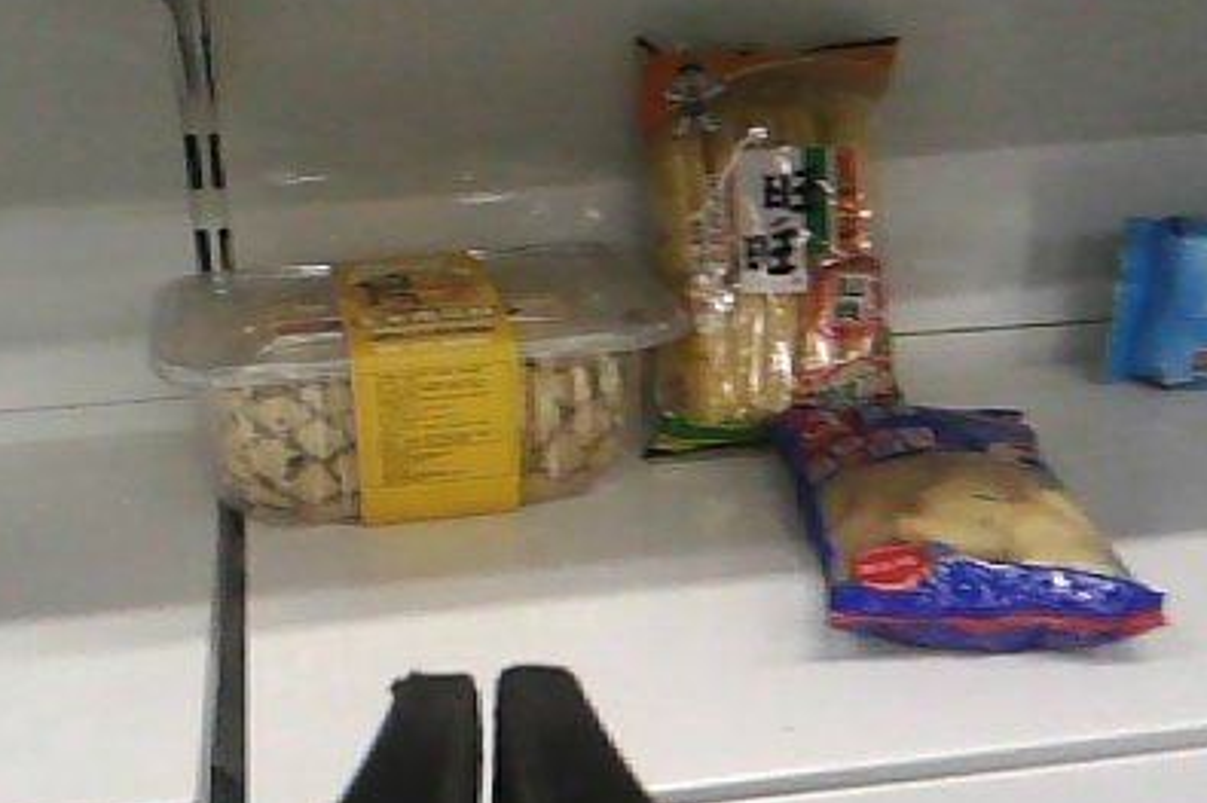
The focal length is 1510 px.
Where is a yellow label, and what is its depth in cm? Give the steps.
Position in the image: (432, 340)
Edge pixels: (355, 394), (522, 376)
Size in pixels = √((522 − 355)² + (394 − 376)²) = 168 px
Real size ≈ 7.3 cm
Depth = focal length × real size / size in pixels = 1510 × 7.3 / 168 = 65.6 cm
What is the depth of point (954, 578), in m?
0.55
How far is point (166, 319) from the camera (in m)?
0.73
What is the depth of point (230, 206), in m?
0.78
